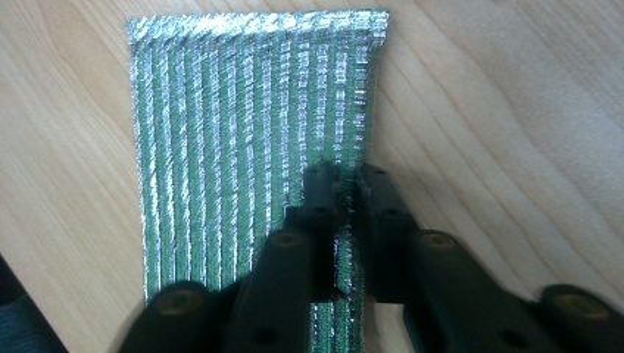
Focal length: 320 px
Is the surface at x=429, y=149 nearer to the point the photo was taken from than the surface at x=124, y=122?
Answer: Yes.
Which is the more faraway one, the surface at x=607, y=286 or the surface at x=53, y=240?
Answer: The surface at x=53, y=240 sits farther back.
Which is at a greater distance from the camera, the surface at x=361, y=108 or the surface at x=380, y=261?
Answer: The surface at x=361, y=108 is deeper.
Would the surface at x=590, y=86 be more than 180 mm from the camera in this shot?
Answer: No.
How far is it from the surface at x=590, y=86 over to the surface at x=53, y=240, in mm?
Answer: Close to 237 mm.
